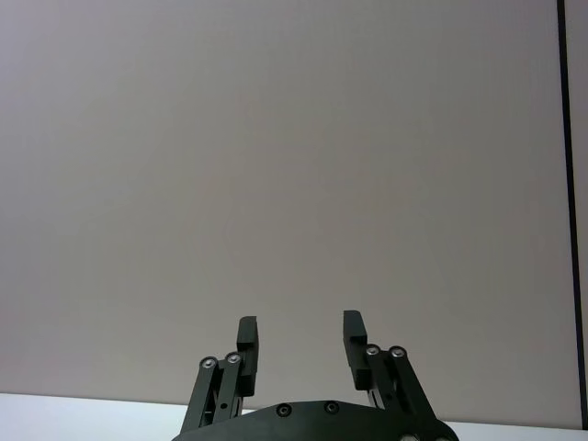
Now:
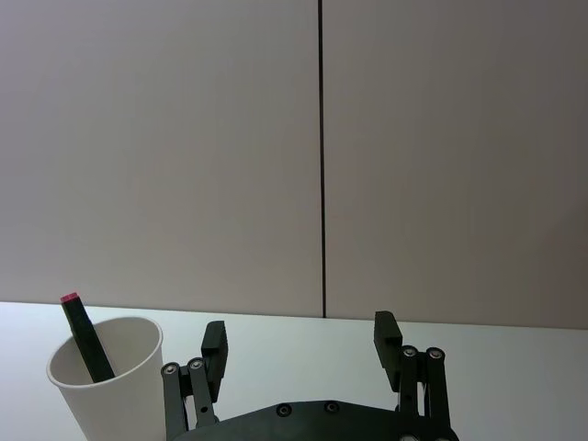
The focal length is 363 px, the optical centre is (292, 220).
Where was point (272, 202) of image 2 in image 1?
[483, 263]
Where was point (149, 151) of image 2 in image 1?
[290, 209]
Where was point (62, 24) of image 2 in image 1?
[175, 67]
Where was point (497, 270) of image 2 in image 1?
out of view
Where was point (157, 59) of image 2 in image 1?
[296, 82]
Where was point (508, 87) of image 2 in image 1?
out of view
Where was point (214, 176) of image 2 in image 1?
[386, 234]
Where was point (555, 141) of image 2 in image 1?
out of view
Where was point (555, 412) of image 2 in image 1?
out of view
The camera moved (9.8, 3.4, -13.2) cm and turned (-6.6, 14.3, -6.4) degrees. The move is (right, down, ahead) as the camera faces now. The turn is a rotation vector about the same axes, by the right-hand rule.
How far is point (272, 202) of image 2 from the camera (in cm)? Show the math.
Match in image 1: (483, 263)
Lens distortion: small
With the camera's turn undone = (483, 263) rotated by (6.6, -14.3, 6.4) degrees = (375, 233)
Parallax in x = 375 − 272 = 103 px
Pixels from centre = 375 − 292 = 83 px
Depth = (focal length × move right − pixels from centre × move ahead) ÷ parallax = (363 × 9.8 − 83 × (-13.2)) ÷ 103 = (3557.4 − (-1095.6)) ÷ 103 = 4653 ÷ 103 = 45.2 cm
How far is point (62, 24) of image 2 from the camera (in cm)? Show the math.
Match in image 1: (175, 67)
Lens distortion: small
With the camera's turn undone = (175, 67) rotated by (6.6, -14.3, 6.4) degrees = (77, -28)
Parallax in y = -28 − 24 = -52 px
Pixels from centre = -28 − 220 = -248 px
Depth = (focal length × move down − pixels from centre × move ahead) ÷ parallax = (363 × 3.4 − (-248) × (-13.2)) ÷ (-52) = (1234.2 − 3273.6) ÷ (-52) = -2039.4 ÷ (-52) = 39.2 cm
